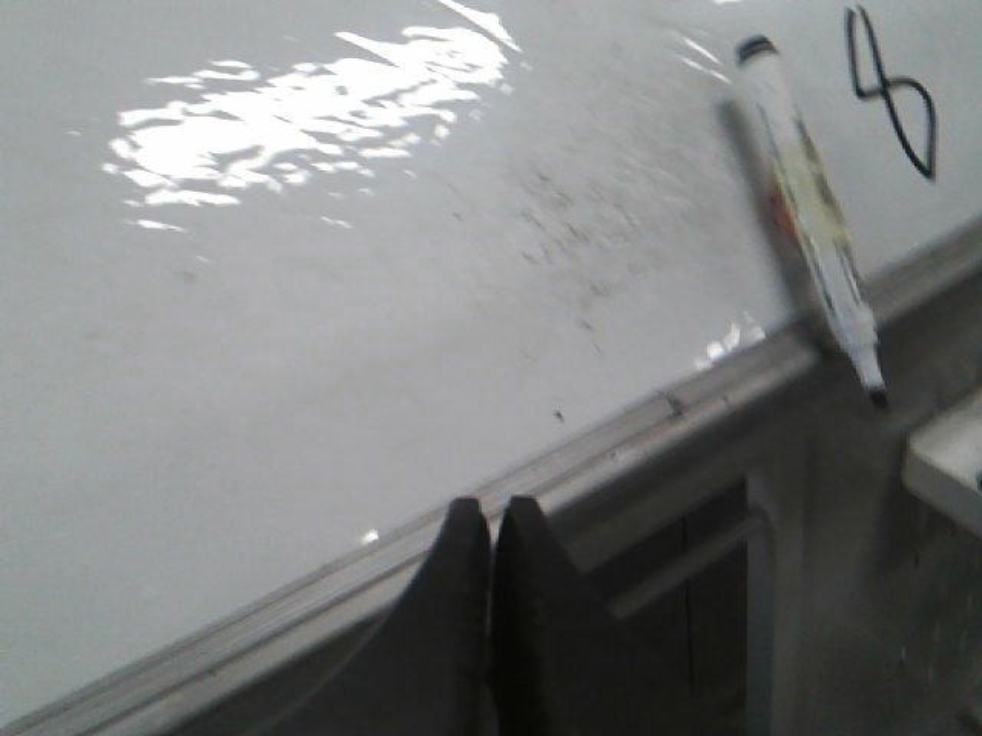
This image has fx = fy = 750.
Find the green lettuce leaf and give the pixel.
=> I can't see the green lettuce leaf here.
